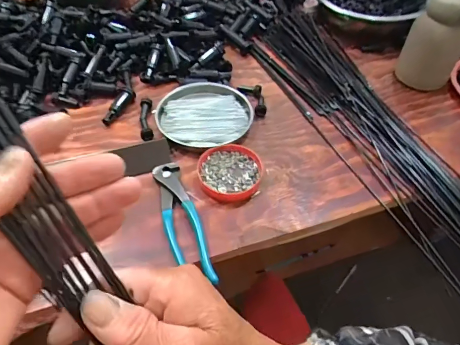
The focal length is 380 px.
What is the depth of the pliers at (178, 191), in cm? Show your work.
Edges: (175, 163), (210, 281)
Real size across the line of sight ≈ 14.1 cm
Size in the image = √((210 − 175)² + (281 − 163)²) = 123 px
Distance from the camera = focal length × real size ÷ size in the image = 380 × 14.1 ÷ 123 = 43.6 cm
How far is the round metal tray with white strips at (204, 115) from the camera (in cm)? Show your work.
Edges: (153, 113), (254, 113)
Real size across the line of sight ≈ 14.8 cm
Size in the image = 254 − 153 = 101 px
Distance from the camera = focal length × real size ÷ size in the image = 380 × 14.8 ÷ 101 = 55.7 cm
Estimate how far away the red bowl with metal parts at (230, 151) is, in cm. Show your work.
Edges: (197, 171), (262, 171)
Real size across the line of sight ≈ 8.2 cm
Size in the image = 262 − 197 = 65 px
Distance from the camera = focal length × real size ÷ size in the image = 380 × 8.2 ÷ 65 = 47.9 cm
